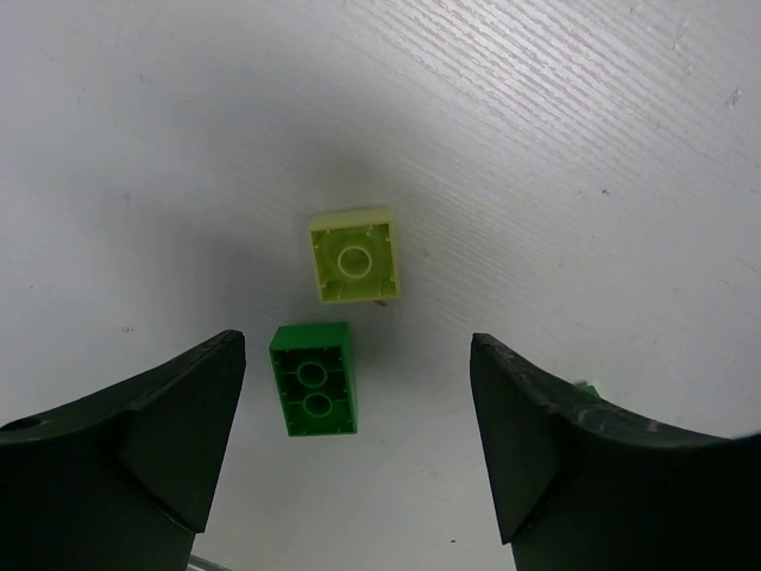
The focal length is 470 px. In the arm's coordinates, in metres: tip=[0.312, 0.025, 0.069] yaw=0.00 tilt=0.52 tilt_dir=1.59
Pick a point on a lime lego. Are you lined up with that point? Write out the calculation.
Lime lego: pixel (353, 255)
Where the gripper would land: (359, 300)
Offset right in the picture: about -0.003 m
Offset up in the picture: about 0.017 m
Picture right, in the arm's axes = (cos(yaw), sin(yaw)) = (cos(0.00), sin(0.00)) = (1.000, 0.000)
Picture up, in the arm's axes = (-sin(yaw), cos(yaw)) = (0.000, 1.000)
Move = offset right * picture right + offset up * picture up = -0.003 * (1.000, 0.000) + 0.017 * (0.000, 1.000) = (-0.003, 0.017) m
New position = tip + move = (0.312, 0.025) + (-0.003, 0.017) = (0.309, 0.042) m
Distance to move = sqrt((-0.003)^2 + 0.017^2) = 0.017 m
Lined up (within 0.02 m)? 0.017 < 0.02, so yes
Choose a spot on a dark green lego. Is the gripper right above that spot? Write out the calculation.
Dark green lego: pixel (314, 378)
Where the gripper would land: (359, 300)
Offset right in the picture: about -0.020 m
Offset up in the picture: about -0.040 m
Picture right, in the arm's axes = (cos(yaw), sin(yaw)) = (cos(0.00), sin(0.00)) = (1.000, 0.000)
Picture up, in the arm's axes = (-sin(yaw), cos(yaw)) = (0.000, 1.000)
Move = offset right * picture right + offset up * picture up = -0.020 * (1.000, 0.000) + (-0.040) * (0.000, 1.000) = (-0.020, -0.040) m
New position = tip + move = (0.312, 0.025) + (-0.020, -0.040) = (0.292, -0.015) m
Distance to move = sqrt((-0.020)^2 + (-0.040)^2) = 0.045 m
Lined up (within 0.02 m)? 0.045 >= 0.02, so no
